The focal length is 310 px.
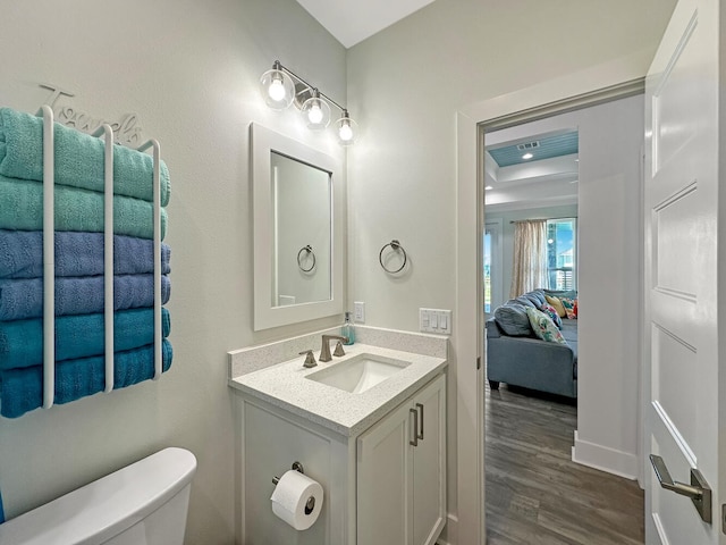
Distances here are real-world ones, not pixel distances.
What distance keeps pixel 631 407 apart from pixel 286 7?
307 cm

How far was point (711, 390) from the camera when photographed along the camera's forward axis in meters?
0.60

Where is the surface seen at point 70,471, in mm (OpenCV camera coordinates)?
(-837, 570, 892)

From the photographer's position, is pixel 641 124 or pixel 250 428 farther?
pixel 641 124

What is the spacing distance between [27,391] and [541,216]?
737 cm

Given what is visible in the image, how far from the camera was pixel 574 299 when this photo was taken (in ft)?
18.8

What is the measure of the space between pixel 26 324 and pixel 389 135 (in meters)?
1.61

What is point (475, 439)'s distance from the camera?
1491 mm

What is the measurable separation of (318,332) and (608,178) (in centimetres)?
217

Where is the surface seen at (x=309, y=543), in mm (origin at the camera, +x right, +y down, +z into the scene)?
(-181, 910, 1047)

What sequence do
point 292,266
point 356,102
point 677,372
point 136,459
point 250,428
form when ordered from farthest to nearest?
1. point 356,102
2. point 292,266
3. point 250,428
4. point 136,459
5. point 677,372

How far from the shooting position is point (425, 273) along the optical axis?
1.62 meters

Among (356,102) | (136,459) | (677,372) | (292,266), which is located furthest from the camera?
(356,102)

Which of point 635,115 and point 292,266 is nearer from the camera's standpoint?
point 292,266

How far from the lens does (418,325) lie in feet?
5.41

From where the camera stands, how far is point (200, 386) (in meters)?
1.20

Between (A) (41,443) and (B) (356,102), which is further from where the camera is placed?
(B) (356,102)

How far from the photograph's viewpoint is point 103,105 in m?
0.96

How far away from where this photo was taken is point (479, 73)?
1448 millimetres

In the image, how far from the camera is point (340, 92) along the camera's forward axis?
1.86 meters

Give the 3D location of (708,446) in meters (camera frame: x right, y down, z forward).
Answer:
(0.69, 0.35, 0.62)

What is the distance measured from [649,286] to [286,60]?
5.88 ft

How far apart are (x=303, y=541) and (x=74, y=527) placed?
25.9 inches
